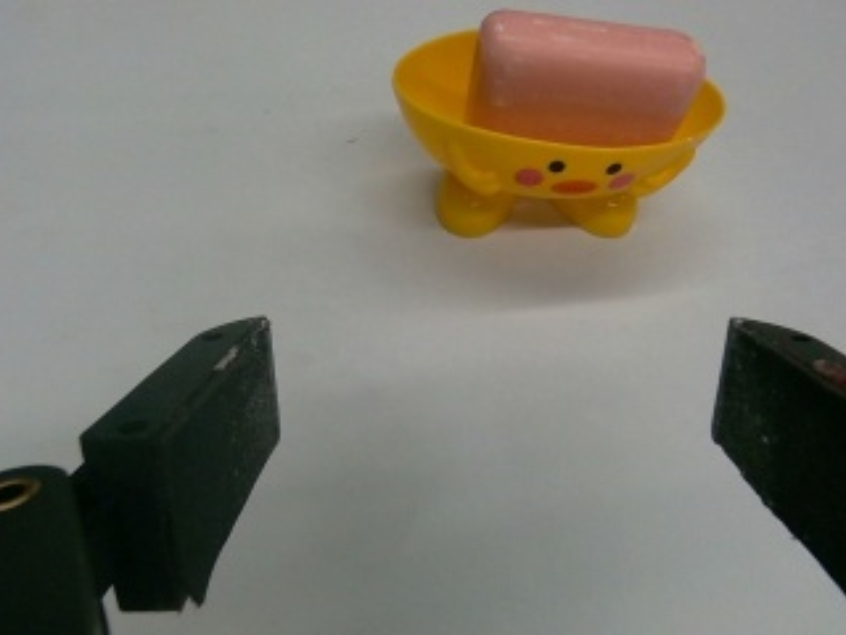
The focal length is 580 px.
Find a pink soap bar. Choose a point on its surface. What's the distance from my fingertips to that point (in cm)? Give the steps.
Where the fingertips would meet: at (490, 356), depth ≈ 11.4 cm
Pink soap bar: at (582, 83), depth ≈ 19.1 cm
Ahead = object depth - fingertip depth = 19.1 - 11.4 = 7.7 cm
Right of the fingertips ≈ 3.7 cm
Down from the fingertips ≈ -8.6 cm
Distance = sqrt(ahead^2 + right^2 + down^2) = sqrt(7.7^2 + 3.7^2 + (-8.6)^2) = 12.1 cm
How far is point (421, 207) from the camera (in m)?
0.25
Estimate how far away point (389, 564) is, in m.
0.16
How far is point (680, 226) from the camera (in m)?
0.26
